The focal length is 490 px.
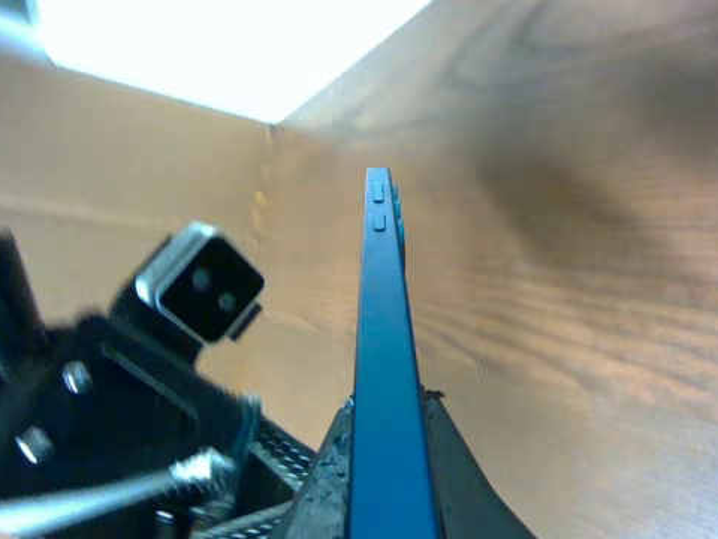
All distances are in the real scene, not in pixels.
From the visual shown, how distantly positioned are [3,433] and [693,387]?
0.281 meters

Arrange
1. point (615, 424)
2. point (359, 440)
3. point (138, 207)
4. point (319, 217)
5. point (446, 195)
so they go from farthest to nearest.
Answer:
point (138, 207), point (319, 217), point (446, 195), point (615, 424), point (359, 440)

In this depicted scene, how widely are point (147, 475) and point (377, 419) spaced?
8.3 cm

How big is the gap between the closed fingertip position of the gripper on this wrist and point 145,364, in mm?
82

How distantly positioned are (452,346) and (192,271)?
9.39 inches

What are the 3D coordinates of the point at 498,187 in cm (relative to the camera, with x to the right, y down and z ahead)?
(10.7, -6.2, 36.6)

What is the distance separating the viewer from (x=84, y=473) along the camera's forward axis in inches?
5.15

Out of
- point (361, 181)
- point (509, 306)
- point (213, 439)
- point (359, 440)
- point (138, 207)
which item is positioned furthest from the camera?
point (138, 207)

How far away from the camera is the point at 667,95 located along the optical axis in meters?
0.259

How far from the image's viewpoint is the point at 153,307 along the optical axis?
207 millimetres

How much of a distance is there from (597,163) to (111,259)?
74.0cm

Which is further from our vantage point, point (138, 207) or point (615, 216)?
point (138, 207)

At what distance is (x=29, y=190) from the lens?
2.423 ft

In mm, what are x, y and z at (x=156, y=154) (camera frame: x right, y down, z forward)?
(-337, -191, 817)

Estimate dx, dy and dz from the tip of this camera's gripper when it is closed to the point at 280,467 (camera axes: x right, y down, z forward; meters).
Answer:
(-0.034, 0.045, 0.101)

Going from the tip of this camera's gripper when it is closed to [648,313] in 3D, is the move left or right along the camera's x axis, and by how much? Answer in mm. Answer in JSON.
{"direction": "right", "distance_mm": 153}

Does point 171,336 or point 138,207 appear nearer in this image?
point 171,336

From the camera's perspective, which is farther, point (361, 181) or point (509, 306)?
point (361, 181)

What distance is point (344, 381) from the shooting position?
538mm

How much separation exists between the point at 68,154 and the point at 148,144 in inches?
4.66

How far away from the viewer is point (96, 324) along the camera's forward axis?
158mm

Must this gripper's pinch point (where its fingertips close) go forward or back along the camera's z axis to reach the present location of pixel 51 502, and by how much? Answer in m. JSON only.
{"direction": "forward", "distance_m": 0.033}

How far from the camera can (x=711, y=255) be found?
231mm

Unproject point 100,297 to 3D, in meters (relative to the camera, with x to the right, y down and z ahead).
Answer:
(-0.412, 0.044, 0.788)

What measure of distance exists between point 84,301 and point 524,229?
708mm

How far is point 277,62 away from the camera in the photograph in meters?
0.666

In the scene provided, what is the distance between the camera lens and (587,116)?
304mm
